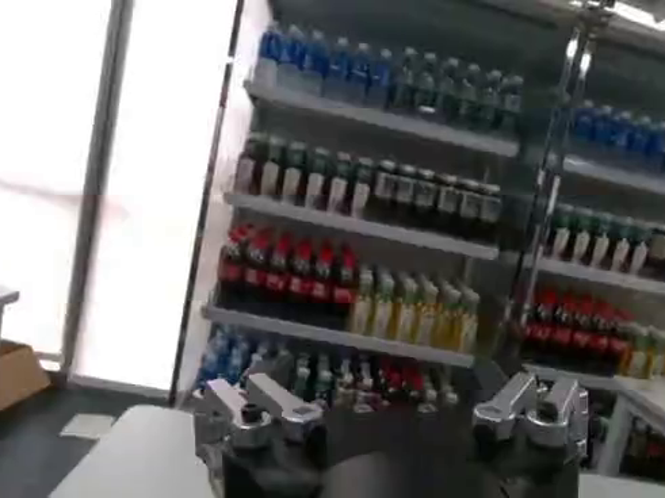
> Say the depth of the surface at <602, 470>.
about 1.313m
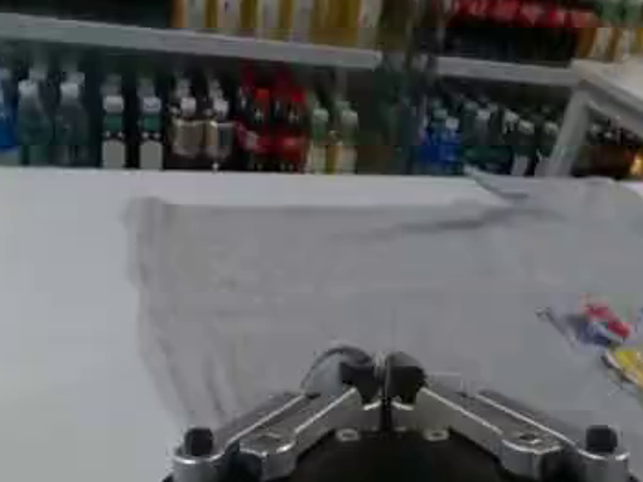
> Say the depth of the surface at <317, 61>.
about 1.261m
